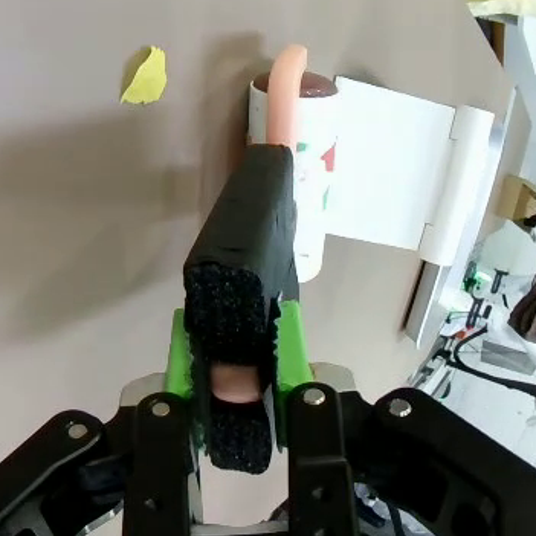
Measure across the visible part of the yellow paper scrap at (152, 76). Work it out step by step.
Real span ≈ 2.1 cm
Endpoints: (136, 103), (164, 57)
Span in the image = √((164 - 136)² + (103 - 57)²) = 54 px
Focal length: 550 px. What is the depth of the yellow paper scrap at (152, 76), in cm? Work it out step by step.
Depth = focal length × real span / span in the image = 550 × 2.1 / 54 = 21.4 cm
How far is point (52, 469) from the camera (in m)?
0.088
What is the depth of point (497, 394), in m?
3.686
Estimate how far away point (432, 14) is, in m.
0.470
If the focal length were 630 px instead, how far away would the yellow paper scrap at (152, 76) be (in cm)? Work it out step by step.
Depth = focal length × real span / span in the image = 630 × 2.1 / 54 = 24.5 cm
